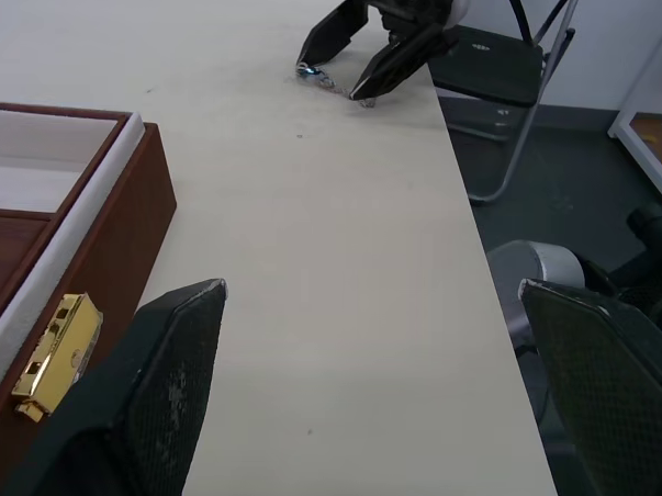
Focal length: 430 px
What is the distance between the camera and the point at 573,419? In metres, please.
about 0.081 m
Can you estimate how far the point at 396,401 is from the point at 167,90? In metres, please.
about 0.273 m
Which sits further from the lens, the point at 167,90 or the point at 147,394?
the point at 167,90
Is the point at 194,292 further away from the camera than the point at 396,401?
no
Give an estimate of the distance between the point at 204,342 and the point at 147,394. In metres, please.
about 0.027 m
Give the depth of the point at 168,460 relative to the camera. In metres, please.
about 0.067 m
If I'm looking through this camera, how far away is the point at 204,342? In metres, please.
about 0.087 m
